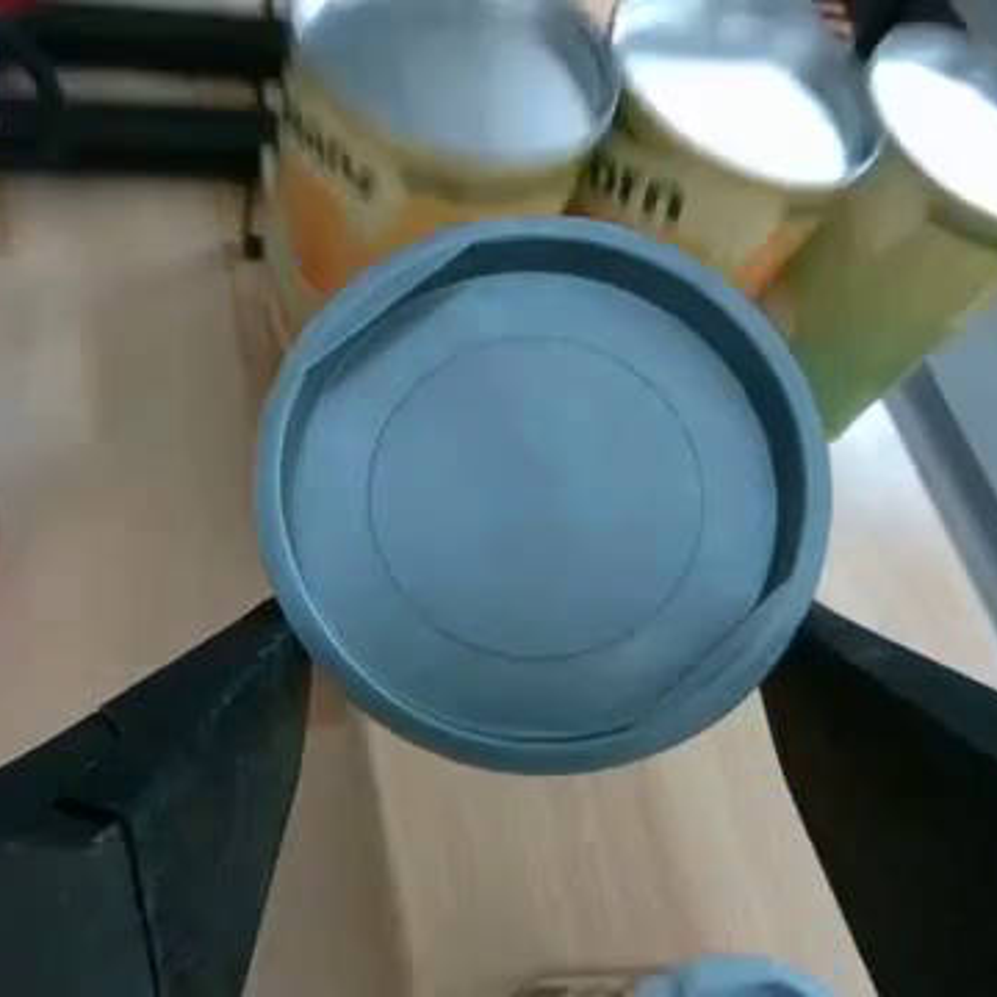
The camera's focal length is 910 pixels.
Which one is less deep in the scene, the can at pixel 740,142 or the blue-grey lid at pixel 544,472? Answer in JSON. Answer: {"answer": "blue-grey lid"}
